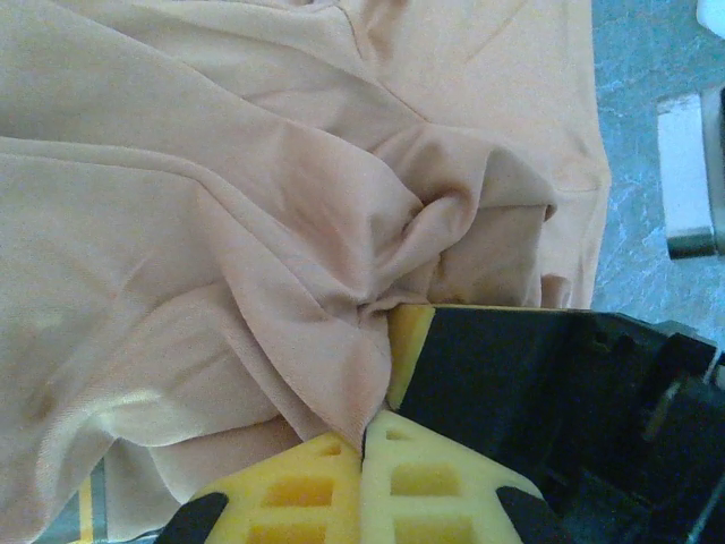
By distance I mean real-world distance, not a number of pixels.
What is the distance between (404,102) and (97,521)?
16.1 cm

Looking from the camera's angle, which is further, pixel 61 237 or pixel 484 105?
pixel 484 105

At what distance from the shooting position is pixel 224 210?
119 millimetres

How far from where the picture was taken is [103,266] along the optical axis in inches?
4.44

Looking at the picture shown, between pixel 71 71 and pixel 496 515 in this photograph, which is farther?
pixel 71 71

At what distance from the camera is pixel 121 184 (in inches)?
4.44

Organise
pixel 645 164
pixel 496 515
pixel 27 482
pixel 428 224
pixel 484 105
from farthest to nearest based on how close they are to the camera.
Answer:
pixel 645 164 → pixel 484 105 → pixel 428 224 → pixel 27 482 → pixel 496 515

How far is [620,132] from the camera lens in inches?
9.85

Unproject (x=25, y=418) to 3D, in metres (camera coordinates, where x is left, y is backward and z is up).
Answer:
(0.081, -0.108, -0.036)

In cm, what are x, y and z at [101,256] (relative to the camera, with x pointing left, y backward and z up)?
(6.5, -11.3, 0.4)

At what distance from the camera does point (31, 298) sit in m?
0.106

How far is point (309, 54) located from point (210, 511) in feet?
0.416

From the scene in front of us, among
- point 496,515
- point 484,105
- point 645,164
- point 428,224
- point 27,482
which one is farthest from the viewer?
point 645,164

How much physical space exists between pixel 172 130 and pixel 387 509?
0.353 feet

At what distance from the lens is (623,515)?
81 millimetres

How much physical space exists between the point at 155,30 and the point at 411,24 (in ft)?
0.286

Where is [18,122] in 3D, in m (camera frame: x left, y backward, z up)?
(0.080, -0.104, 0.036)

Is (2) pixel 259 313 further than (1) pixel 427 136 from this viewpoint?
No

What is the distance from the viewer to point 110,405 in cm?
11.1

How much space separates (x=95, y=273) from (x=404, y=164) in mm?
100

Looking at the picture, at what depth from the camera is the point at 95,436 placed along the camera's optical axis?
0.113 metres

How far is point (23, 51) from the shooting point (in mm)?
101

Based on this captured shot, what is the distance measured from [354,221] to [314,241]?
1.3 cm
